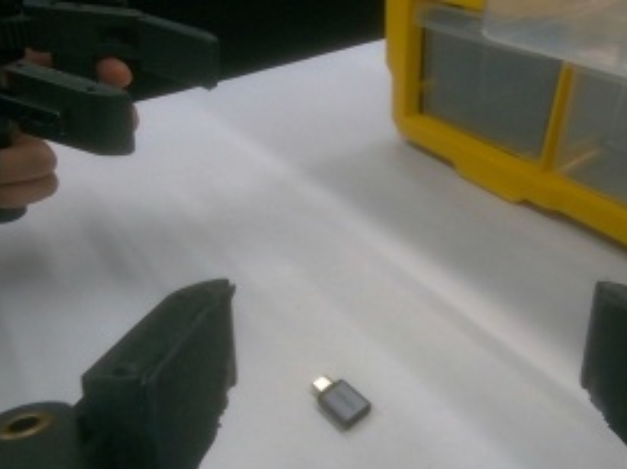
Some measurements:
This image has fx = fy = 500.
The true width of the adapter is 16 millimeters.
